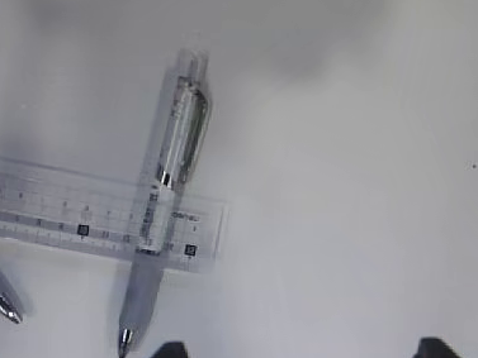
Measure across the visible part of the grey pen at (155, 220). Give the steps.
True span: about 14.8 cm
Edge pixels: (118, 352), (201, 58)
Span in pixels = sqrt((201 - 118)^2 + (352 - 58)^2) = 305 px
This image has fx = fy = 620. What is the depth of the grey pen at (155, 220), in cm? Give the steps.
Depth = focal length * true span / span in pixels = 620 * 14.8 / 305 = 30.1 cm
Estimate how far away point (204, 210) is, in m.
0.31
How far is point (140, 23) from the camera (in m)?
0.30
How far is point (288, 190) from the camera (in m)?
0.31
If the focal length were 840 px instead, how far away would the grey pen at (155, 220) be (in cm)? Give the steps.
Depth = focal length * true span / span in pixels = 840 * 14.8 / 305 = 40.8 cm
